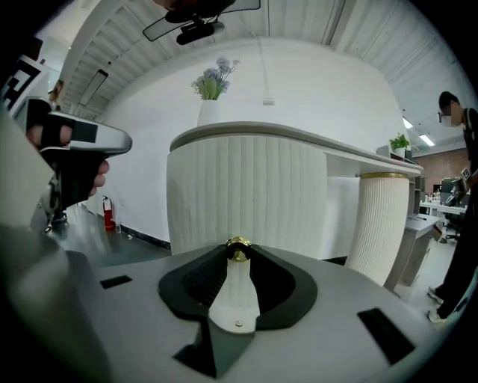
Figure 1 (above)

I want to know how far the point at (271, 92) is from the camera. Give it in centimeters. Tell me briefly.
73.5 cm.
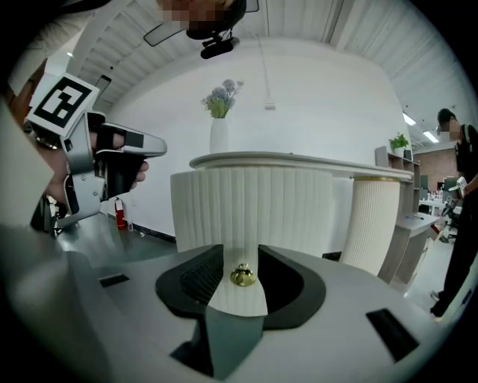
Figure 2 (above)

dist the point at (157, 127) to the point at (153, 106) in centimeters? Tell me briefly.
Roughly 42.6 cm in a straight line.
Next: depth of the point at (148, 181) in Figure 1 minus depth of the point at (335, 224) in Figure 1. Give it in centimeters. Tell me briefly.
Something like 25.5 cm.
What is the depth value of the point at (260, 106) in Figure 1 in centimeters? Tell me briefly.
Looks like 75.3 cm.
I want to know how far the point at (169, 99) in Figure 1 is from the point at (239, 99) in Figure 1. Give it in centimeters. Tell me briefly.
Best guess: 77.5 cm.
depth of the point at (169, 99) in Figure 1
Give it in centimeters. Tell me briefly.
About 90.1 cm from the camera.
